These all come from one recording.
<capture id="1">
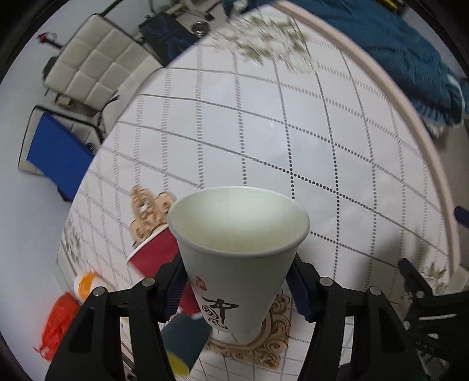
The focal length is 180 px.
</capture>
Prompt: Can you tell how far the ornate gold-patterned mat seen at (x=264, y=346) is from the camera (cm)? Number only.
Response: 22.4

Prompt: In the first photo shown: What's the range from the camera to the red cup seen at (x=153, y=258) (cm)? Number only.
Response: 16.9

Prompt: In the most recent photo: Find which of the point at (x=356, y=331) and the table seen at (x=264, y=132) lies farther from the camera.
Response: table seen at (x=264, y=132)

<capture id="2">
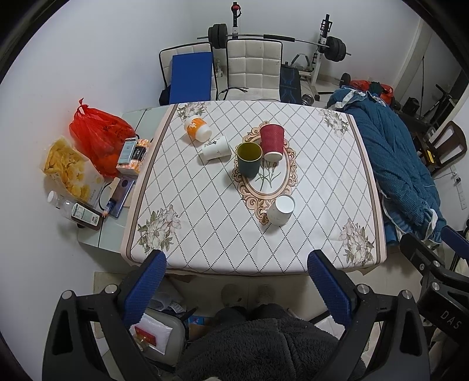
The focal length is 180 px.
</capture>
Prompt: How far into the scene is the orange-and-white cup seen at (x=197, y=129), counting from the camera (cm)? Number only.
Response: 57.5

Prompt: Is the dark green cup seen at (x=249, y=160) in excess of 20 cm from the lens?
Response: yes

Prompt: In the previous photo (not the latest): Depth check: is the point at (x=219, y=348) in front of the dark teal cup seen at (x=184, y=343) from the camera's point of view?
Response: no

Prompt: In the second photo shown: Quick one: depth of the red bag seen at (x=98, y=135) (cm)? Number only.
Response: 48.6

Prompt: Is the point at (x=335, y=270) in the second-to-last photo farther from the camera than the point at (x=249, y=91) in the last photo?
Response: no

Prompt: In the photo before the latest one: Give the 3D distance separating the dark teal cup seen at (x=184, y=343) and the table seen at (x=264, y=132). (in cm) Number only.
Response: 28.9

